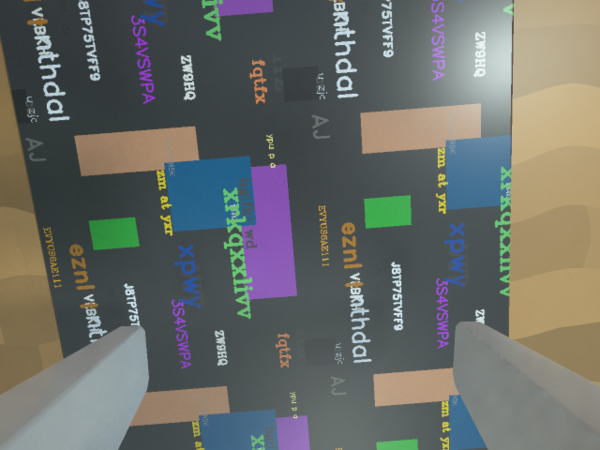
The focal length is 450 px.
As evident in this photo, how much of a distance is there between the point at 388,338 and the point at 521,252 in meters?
0.06

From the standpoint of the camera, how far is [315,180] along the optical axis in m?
0.12

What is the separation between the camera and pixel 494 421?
0.273 ft

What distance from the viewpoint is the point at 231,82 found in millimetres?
119

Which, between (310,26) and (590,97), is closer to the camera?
(310,26)

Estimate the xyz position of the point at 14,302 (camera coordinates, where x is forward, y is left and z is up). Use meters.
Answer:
(0.159, 0.100, -0.027)

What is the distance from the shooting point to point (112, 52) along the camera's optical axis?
11.7 cm

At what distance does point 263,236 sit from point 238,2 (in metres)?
0.06

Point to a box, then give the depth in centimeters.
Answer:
(273,206), 12.5 centimeters

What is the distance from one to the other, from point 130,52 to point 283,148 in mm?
46

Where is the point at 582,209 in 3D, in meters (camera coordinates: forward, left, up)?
(0.155, -0.097, 0.005)

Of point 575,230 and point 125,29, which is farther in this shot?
point 575,230

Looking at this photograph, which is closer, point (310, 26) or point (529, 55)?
point (310, 26)

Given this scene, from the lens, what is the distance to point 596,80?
147mm

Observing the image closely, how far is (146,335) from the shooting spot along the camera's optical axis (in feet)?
0.43

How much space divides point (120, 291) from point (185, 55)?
67mm

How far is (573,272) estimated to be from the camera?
0.16 meters

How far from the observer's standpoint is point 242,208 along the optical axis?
0.12 m
